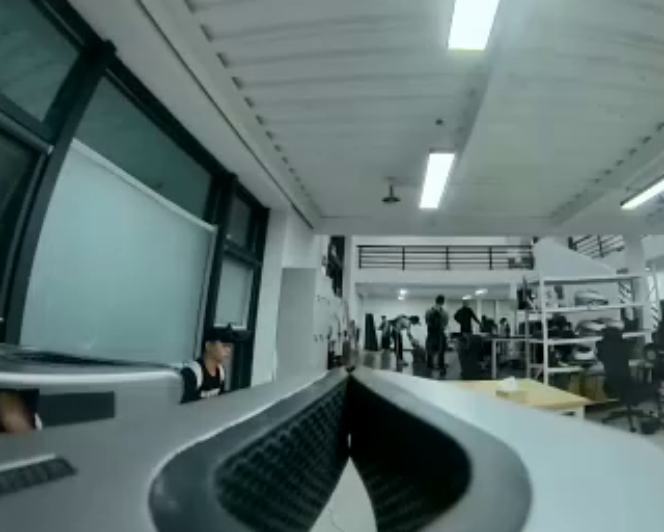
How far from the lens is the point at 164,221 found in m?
2.204

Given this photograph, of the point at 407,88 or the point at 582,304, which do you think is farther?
the point at 582,304

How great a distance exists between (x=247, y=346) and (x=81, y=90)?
287.3 centimetres

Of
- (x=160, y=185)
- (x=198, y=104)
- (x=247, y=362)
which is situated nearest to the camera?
(x=198, y=104)

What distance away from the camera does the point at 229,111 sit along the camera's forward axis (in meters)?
2.069

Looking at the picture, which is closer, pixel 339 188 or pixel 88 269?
pixel 88 269

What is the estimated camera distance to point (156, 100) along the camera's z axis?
1843mm

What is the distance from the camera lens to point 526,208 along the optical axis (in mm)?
3908

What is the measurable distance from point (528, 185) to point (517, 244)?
3.302m

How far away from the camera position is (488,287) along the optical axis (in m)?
6.200

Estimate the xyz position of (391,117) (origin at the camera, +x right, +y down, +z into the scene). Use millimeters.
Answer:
(473, -1187, 2315)

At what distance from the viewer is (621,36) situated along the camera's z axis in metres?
1.139

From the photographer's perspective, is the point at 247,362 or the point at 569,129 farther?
the point at 247,362

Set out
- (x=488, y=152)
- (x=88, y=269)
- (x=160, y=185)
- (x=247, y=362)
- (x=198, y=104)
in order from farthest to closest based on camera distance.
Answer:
(x=247, y=362)
(x=488, y=152)
(x=160, y=185)
(x=198, y=104)
(x=88, y=269)

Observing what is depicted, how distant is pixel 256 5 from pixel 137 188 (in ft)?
4.513

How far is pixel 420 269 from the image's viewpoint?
20.876 ft

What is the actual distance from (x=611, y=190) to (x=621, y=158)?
0.437 meters

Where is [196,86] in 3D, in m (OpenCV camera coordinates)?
(-0.891, -1.118, 1.730)

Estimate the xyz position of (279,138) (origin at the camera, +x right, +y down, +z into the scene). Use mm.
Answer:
(-508, -1180, 2763)

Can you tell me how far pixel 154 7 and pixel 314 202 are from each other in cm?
329.4

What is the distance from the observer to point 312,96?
7.038ft

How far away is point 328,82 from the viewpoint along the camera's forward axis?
1973mm

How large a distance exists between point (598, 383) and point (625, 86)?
355.3cm
